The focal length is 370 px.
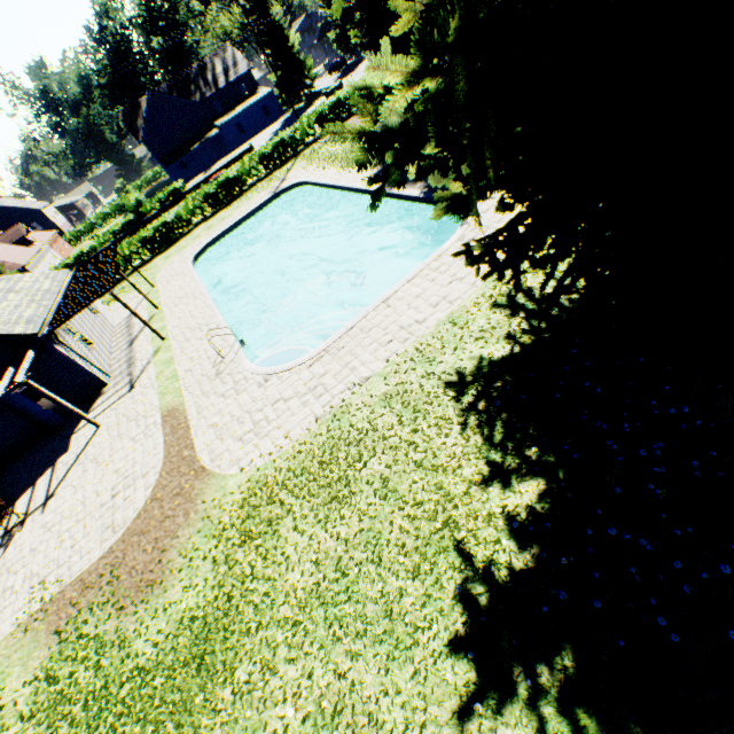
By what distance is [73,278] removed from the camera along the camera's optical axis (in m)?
22.0

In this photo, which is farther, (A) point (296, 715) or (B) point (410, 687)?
(A) point (296, 715)

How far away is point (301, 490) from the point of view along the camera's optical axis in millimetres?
8203

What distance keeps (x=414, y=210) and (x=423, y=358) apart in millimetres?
10285

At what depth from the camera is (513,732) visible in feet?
14.6

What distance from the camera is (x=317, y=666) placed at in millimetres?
5809

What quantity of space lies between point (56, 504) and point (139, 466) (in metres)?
3.58

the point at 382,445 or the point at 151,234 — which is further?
the point at 151,234

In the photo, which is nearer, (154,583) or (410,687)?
(410,687)

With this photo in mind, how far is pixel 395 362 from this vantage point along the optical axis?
960 cm

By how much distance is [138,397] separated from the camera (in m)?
14.9

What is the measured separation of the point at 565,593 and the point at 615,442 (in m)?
2.52

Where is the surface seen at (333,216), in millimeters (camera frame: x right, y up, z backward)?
(-2393, 10665, -25953)

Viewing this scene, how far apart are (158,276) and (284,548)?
2504 cm

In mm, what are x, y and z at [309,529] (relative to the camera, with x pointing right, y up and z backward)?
(-1182, -3311, -7488)

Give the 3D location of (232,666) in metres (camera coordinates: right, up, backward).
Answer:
(-2.32, -5.16, -6.31)

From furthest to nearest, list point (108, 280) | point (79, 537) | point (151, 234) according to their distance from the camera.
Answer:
point (151, 234) > point (108, 280) > point (79, 537)

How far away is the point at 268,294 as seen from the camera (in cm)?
2239

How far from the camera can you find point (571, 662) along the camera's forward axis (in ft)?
15.1

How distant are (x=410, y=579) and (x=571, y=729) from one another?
8.34 feet

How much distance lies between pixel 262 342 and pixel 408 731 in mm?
15820

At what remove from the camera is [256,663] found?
244 inches

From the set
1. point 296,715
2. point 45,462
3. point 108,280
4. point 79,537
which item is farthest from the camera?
point 108,280
